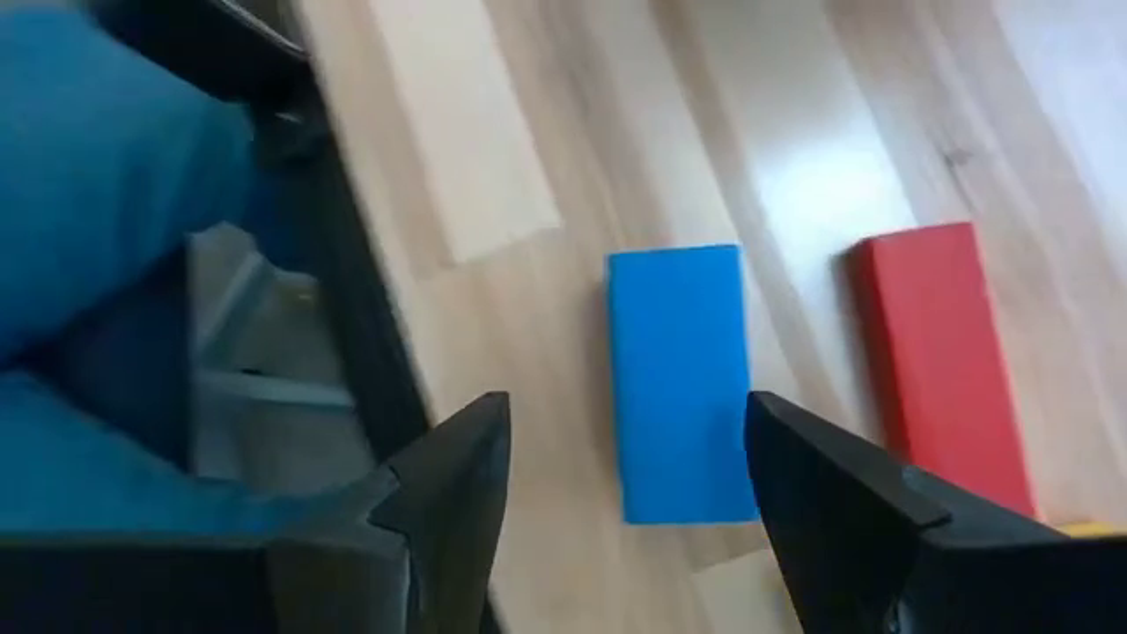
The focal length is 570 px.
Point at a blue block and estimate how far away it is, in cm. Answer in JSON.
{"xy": [675, 289], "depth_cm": 13.0}
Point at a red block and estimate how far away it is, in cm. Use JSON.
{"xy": [937, 367], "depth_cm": 13.2}
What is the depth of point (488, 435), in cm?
8.6
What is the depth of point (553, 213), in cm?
16.1
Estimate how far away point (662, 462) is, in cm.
12.8
